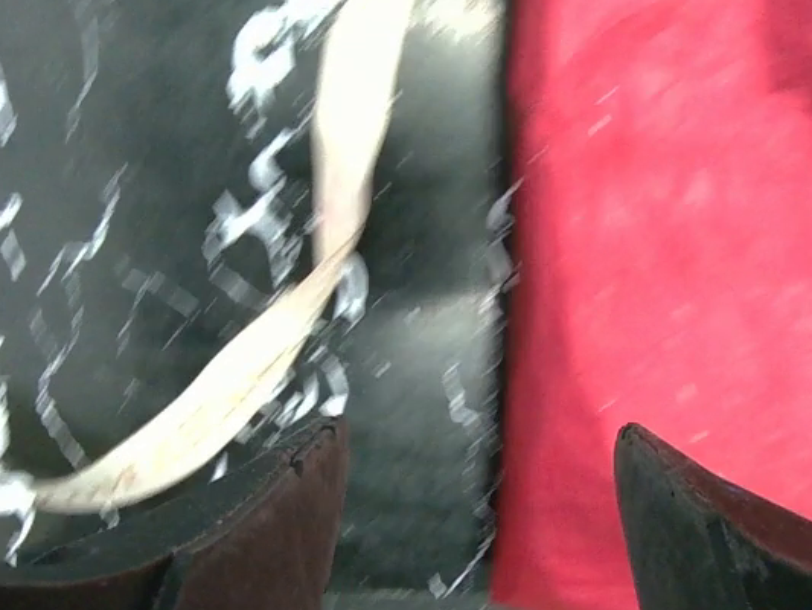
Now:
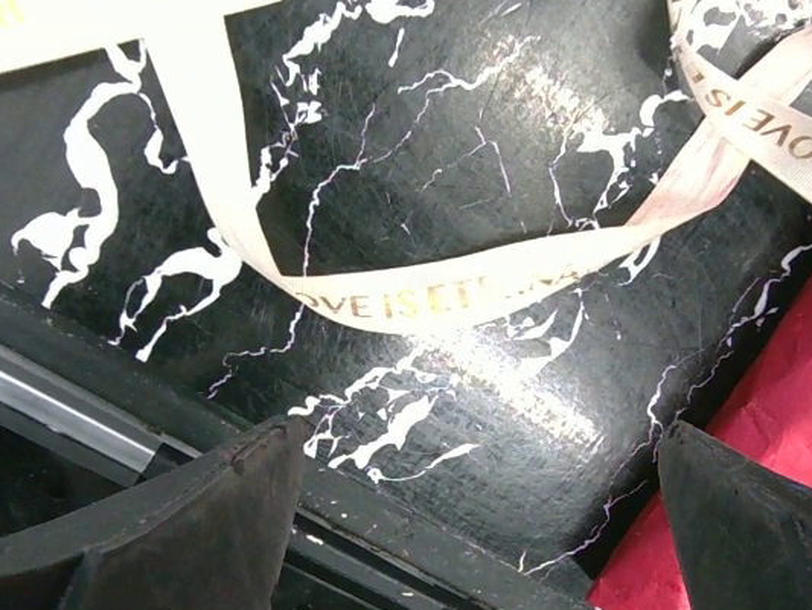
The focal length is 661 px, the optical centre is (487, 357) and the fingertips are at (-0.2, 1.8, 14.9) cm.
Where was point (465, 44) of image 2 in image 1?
[68, 218]
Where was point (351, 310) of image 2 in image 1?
[126, 484]
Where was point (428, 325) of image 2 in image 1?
[196, 460]
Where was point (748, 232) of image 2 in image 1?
[439, 213]
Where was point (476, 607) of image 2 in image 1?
out of view
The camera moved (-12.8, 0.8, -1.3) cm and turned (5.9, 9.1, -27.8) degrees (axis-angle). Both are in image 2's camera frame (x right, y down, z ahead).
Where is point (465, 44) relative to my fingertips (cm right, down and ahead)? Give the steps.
Same point in image 1: (68, 218)
Lens distortion: small
Without the rotation = (68, 218) rotated by (-5.9, -9.1, 27.8) degrees = (37, 56)
Disparity in x = 37 - 465 = -428 px
Pixels from centre = 37 - 487 = -450 px
Depth = (focal length * move right - pixels from centre * move ahead) / disparity = (661 * (-12.8) - (-450) * (-1.3)) / (-428) = (-8460.8 - 585) / (-428) = -9045.8 / (-428) = 21.1 cm
Right of the camera = (x - centre x) * depth / focal length = (465 - 487) * 21.1 / 661 = -0.7 cm
Down from the camera = (y - centre y) * depth / focal length = (44 - 357) * 21.1 / 661 = -10.0 cm
Offset = (right, down, depth) - fingertips = (-0.7, -10.0, 21.1) - (-0.2, 1.8, 14.9) = (-0.5, -11.8, 6.2) cm
Between the fingers? no
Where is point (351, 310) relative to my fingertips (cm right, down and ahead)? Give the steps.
Same point in image 1: (126, 484)
Lens distortion: small
Without the rotation = (126, 484) rotated by (-5.9, -9.1, 27.8) degrees = (-65, 336)
Disparity in x = -65 - 351 = -416 px
Pixels from centre = -65 - 487 = -552 px
Depth = (focal length * move right - pixels from centre * move ahead) / disparity = (661 * (-12.8) - (-552) * (-1.3)) / (-416) = (-8460.8 - 717.6) / (-416) = -9178.4 / (-416) = 22.1 cm
Right of the camera = (x - centre x) * depth / focal length = (351 - 487) * 22.1 / 661 = -4.5 cm
Down from the camera = (y - centre y) * depth / focal length = (310 - 357) * 22.1 / 661 = -1.6 cm
Offset = (right, down, depth) - fingertips = (-4.5, -1.6, 22.1) - (-0.2, 1.8, 14.9) = (-4.3, -3.4, 7.2) cm
Between the fingers? no
